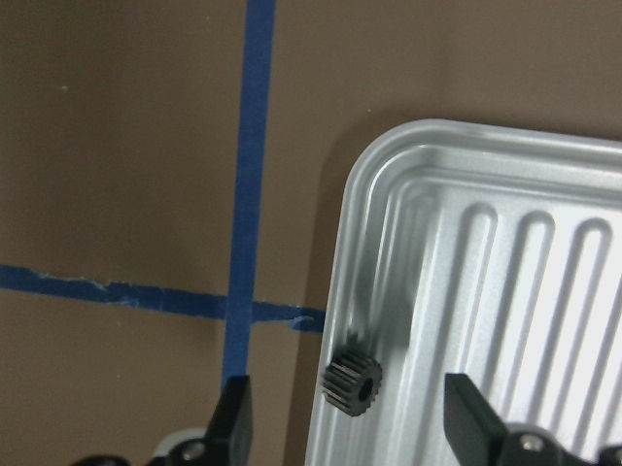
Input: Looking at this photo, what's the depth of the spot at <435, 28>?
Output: That's 154 millimetres.
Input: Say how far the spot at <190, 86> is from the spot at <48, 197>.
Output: Close to 71 millimetres.
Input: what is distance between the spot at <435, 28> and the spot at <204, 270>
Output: I'd say 121 millimetres.
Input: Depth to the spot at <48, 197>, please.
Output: Close to 174 millimetres.
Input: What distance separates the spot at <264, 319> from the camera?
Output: It's 177 millimetres away.
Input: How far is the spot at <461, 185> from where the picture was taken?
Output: Its depth is about 161 millimetres.
